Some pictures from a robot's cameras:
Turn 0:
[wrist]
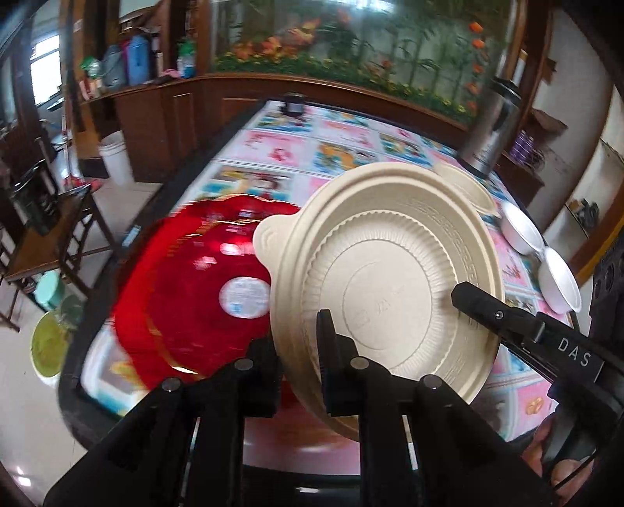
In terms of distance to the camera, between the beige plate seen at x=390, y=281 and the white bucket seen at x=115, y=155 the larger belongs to the white bucket.
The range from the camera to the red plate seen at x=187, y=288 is 19cm.
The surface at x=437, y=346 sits 14cm from the camera.
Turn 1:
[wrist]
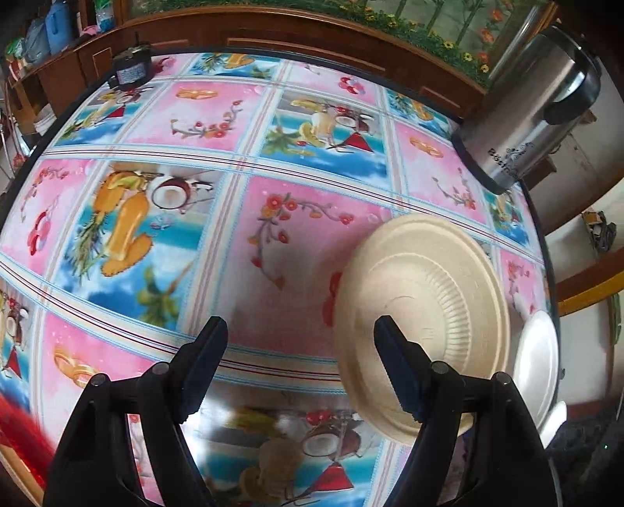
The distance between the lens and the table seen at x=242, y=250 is 16cm.
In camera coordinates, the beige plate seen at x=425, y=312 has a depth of 17cm.
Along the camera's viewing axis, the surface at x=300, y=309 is 15cm out.
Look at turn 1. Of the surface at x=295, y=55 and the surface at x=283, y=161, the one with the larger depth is the surface at x=295, y=55.
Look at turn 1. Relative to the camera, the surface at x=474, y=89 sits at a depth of 68cm.
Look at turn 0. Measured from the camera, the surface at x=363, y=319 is 14cm away.
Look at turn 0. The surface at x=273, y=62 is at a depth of 101cm.
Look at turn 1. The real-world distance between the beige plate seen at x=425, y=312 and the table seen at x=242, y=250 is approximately 15cm.
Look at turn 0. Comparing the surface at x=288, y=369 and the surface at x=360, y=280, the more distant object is the surface at x=360, y=280.
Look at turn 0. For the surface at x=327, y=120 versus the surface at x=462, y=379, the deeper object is the surface at x=327, y=120.
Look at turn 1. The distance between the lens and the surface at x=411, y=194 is 21cm.
